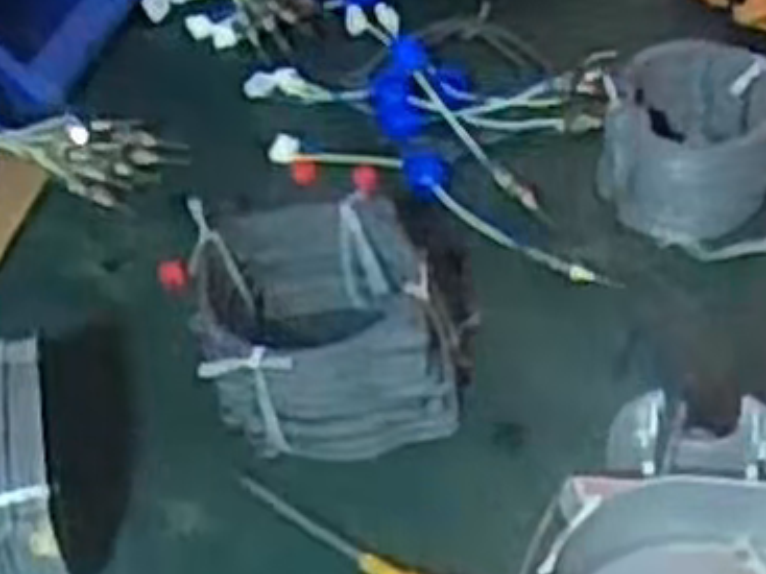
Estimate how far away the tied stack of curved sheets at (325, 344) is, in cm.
87.9
